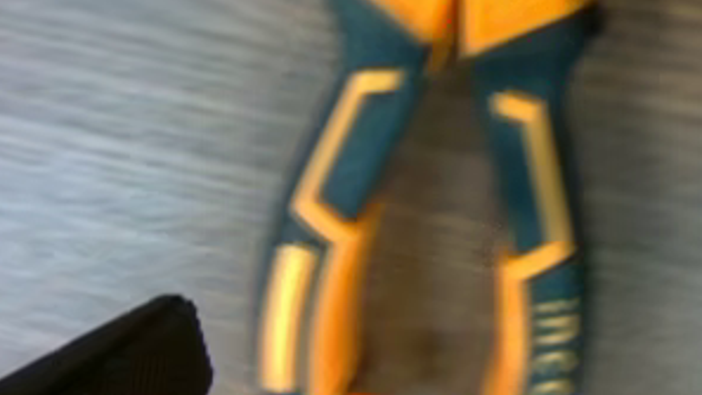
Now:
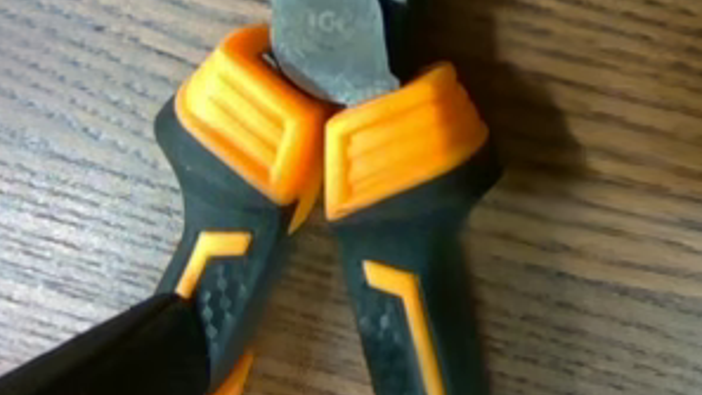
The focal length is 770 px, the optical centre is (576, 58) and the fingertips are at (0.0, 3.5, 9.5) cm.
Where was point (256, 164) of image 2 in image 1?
[405, 9]
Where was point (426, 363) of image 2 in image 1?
[548, 180]
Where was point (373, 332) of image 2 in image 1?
[504, 155]
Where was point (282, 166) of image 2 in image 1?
[426, 12]
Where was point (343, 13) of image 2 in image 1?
out of view
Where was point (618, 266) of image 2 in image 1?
[697, 100]
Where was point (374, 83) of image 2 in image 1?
out of view
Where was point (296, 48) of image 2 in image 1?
out of view
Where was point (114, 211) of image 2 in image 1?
[250, 80]
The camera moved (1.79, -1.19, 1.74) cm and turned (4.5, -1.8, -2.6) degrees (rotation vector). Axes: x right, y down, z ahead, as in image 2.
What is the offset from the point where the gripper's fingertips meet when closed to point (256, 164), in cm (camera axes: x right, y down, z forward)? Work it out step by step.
Match in image 1: (405, 9)
Lens distortion: small
Without the rotation = (405, 9) rotated by (-4.5, 1.8, 2.6) degrees = (432, 63)
Shift in x = 432 - 256 = 176 px
Pixels from centre = 432 - 576 = -144 px
Depth = (focal length × move right - pixels from centre × move ahead) / shift = (770 × 1.79 - (-144) × 1.74) / 176 = (1378.3 - (-250.56)) / 176 = 1628.86 / 176 = 9.3 cm
Right of the camera = (x - centre x) × depth / focal length = (256 - 576) × 9.3 / 770 = -3.9 cm
Down from the camera = (y - centre y) × depth / focal length = (164 - 58) × 9.3 / 770 = 1.3 cm
From the fingertips = (right, down, depth) - fingertips = (-3.9, 1.3, 9.3) - (0.0, 3.5, 9.5) = (-3.9, -2.2, -0.2) cm
Between the fingers? no
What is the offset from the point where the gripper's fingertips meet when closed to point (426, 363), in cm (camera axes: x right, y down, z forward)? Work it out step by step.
Match in image 1: (548, 180)
Lens distortion: small
Without the rotation = (548, 180) rotated by (-4.5, 1.8, 2.6) degrees = (565, 242)
Shift in x = 565 - 426 = 139 px
Pixels from centre = 565 - 576 = -11 px
Depth = (focal length × move right - pixels from centre × move ahead) / shift = (770 × 1.79 - (-11) × 1.74) / 139 = (1378.3 - (-19.14)) / 139 = 1397.44 / 139 = 10.1 cm
Right of the camera = (x - centre x) × depth / focal length = (426 - 576) × 10.1 / 770 = -2.0 cm
Down from the camera = (y - centre y) × depth / focal length = (363 - 58) × 10.1 / 770 = 4.0 cm
From the fingertips = (right, down, depth) - fingertips = (-2.0, 4.0, 10.1) - (0.0, 3.5, 9.5) = (-2.0, 0.5, 0.6) cm
Between the fingers? yes
